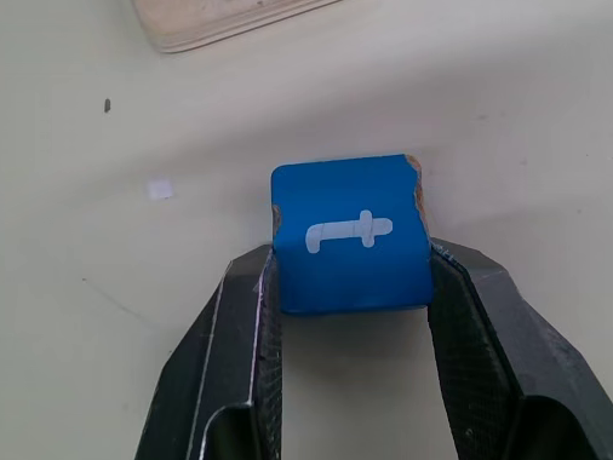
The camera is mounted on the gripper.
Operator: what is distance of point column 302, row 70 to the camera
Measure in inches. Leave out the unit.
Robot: 4.7
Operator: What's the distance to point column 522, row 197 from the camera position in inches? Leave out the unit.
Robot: 4.3
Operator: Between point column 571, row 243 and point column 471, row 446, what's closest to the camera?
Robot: point column 471, row 446
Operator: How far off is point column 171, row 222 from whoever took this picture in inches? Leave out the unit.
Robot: 4.3
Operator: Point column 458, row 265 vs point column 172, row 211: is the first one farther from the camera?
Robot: no
